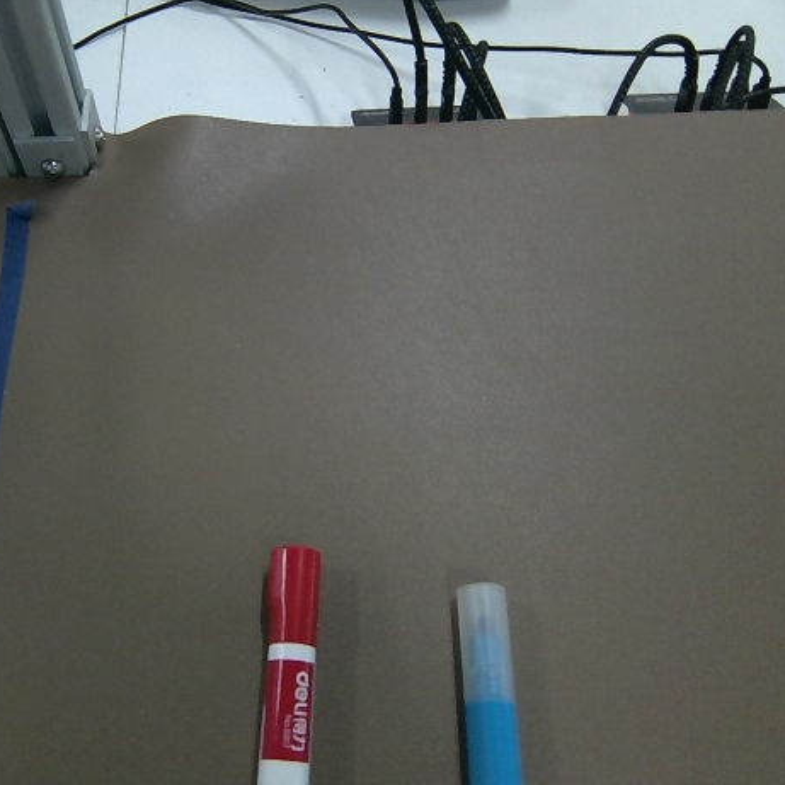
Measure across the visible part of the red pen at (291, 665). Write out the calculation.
Actual span ~ 1.5 cm
Edges: (266, 664), (313, 667)
Span in the image = sqrt((313 - 266)**2 + (667 - 664)**2) = 47 px
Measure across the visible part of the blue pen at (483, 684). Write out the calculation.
Actual span ~ 1.5 cm
Edges: (464, 686), (513, 682)
Span in the image = sqrt((513 - 464)**2 + (686 - 682)**2) = 49 px
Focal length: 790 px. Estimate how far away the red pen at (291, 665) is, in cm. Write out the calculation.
Depth = focal length * actual span / span in the image = 790 * 1.5 / 47 = 25.2 cm
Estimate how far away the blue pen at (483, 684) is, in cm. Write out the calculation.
Depth = focal length * actual span / span in the image = 790 * 1.5 / 49 = 24.2 cm
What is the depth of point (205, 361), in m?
0.311
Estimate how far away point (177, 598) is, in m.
0.265
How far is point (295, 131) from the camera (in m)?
0.370
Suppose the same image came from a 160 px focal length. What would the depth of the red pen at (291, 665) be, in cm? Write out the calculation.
Depth = focal length * actual span / span in the image = 160 * 1.5 / 47 = 5.1 cm
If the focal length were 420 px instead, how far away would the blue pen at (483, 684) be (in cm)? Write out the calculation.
Depth = focal length * actual span / span in the image = 420 * 1.5 / 49 = 12.9 cm
